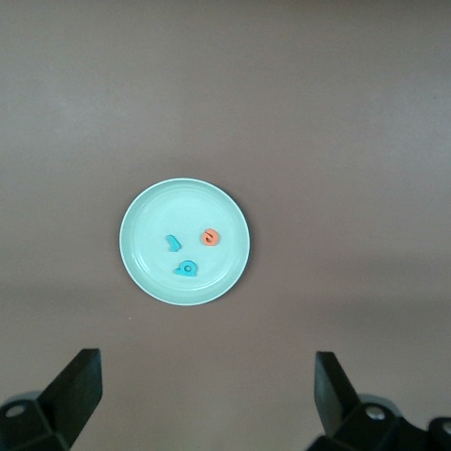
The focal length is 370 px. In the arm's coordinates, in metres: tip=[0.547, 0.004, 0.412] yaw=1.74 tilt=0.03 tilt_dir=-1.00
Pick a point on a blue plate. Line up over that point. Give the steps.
Blue plate: at (179, 270)
Where the gripper would land: (234, 231)
Gap right in the picture ≈ -0.087 m
Gap up in the picture ≈ -0.061 m
Picture right, in the arm's axes = (cos(yaw), sin(yaw)) = (cos(1.74), sin(1.74)) = (-0.168, 0.986)
Picture up, in the arm's axes = (-sin(yaw), cos(yaw)) = (-0.986, -0.168)
Move = gap right × picture right + gap up × picture up = -0.087 × (-0.168, 0.986) + (-0.061) × (-0.986, -0.168) = (0.075, -0.076) m
Goal = tip + move = (0.547, 0.004) + (0.075, -0.076) = (0.622, -0.072) m
Length of the move = √(0.075² + (-0.076)²) = 0.107 m
Lined up already (within 0.02 m)? 0.107 ≥ 0.02, so no
